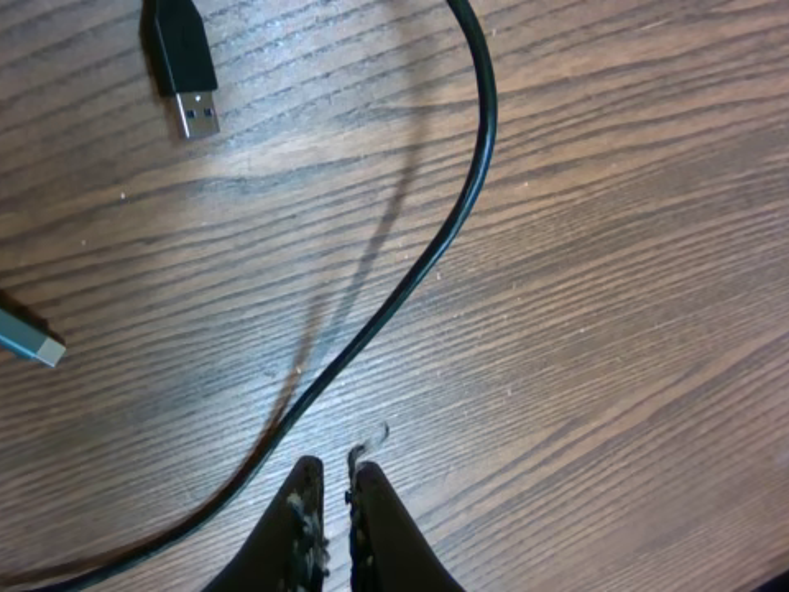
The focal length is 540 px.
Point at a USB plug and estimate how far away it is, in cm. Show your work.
Position in the image: (173, 27)
Edge pixels: (154, 74), (211, 59)
Size in the image = sqrt((211 - 154)^2 + (74 - 59)^2) = 59 px
Actual size: about 1.7 cm
Distance from the camera = focal length * actual size / size in the image = 540 * 1.7 / 59 = 15.6 cm
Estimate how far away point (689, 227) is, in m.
0.236
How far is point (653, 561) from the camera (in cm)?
31.4
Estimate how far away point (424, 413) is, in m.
0.229
